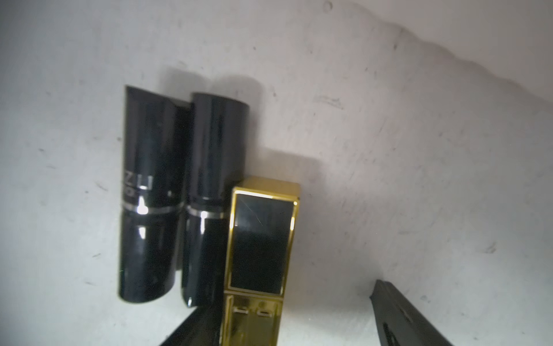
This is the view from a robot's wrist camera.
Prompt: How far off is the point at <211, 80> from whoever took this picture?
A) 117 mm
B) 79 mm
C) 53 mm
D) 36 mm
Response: B)

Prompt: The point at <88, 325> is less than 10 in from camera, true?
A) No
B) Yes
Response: B)

